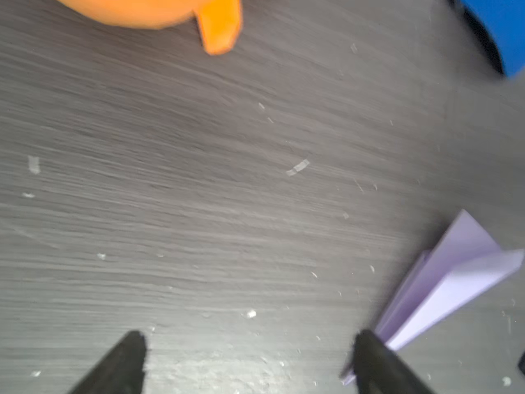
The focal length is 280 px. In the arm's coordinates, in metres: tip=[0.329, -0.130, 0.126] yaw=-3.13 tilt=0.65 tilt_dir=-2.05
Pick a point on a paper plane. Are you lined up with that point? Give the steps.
Paper plane: at (449, 288)
Going straight down, the gripper lands at: (191, 281)
Error right in the picture ≈ 0.231 m
Error up in the picture ≈ -0.020 m
Picture right, in the arm's axes = (cos(yaw), sin(yaw)) = (cos(-3.13), sin(-3.13)) = (-1.000, -0.012)
Picture up, in the arm's axes = (-sin(yaw), cos(yaw)) = (0.012, -1.000)
Move = error right × picture right + error up × picture up = 0.231 × (-1.000, -0.012) + (-0.020) × (0.012, -1.000) = (-0.231, 0.017) m
New position = tip + move = (0.329, -0.130) + (-0.231, 0.017) = (0.098, -0.113) m
Distance to move = √((-0.231)² + 0.017²) = 0.232 m
Lined up (within 0.02 m)? 0.232 ≥ 0.02, so no
